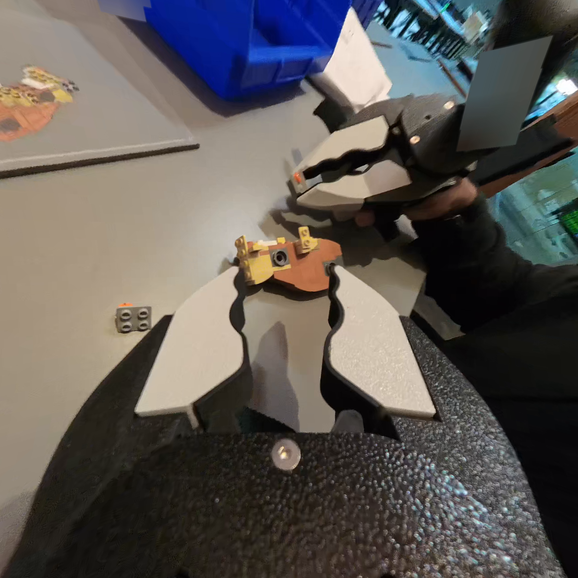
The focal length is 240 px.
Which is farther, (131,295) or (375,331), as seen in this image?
(131,295)

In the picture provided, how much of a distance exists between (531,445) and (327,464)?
0.210m

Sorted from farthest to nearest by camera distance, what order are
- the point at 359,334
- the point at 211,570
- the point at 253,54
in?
the point at 253,54, the point at 359,334, the point at 211,570

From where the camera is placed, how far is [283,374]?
0.567 feet

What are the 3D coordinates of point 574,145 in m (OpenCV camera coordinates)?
(1.219, -0.612, 1.034)

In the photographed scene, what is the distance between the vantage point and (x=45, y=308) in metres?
0.122

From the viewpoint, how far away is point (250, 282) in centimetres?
17.5

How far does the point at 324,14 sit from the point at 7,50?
341 millimetres

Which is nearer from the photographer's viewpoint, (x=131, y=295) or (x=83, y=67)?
(x=131, y=295)

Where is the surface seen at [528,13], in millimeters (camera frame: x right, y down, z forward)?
(117, -135, 119)

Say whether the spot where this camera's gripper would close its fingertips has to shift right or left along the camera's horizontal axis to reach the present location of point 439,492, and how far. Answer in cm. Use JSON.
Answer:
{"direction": "right", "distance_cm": 2.8}

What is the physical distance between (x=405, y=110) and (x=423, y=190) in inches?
2.73

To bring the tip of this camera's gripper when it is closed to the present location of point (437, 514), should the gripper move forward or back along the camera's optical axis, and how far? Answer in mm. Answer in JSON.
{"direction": "back", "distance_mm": 101}

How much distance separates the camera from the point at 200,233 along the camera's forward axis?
0.600 ft

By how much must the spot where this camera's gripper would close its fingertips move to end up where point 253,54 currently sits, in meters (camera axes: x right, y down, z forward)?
(-0.032, -0.206, 0.080)

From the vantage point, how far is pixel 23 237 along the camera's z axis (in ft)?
0.420

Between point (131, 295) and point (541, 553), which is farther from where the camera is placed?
point (131, 295)

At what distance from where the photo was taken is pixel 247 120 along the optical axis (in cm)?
26.5

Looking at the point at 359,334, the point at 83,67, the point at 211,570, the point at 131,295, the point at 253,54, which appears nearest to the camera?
the point at 211,570

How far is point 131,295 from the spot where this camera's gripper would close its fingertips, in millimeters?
94

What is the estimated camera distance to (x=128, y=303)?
0.446 ft

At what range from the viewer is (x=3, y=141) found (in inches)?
5.42

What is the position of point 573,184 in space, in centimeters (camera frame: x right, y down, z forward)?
(431.7, -159.3, 368.2)

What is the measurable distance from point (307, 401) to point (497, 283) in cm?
29.2

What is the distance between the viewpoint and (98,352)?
0.126 m

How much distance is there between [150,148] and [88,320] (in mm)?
135

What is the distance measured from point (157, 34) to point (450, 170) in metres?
0.312
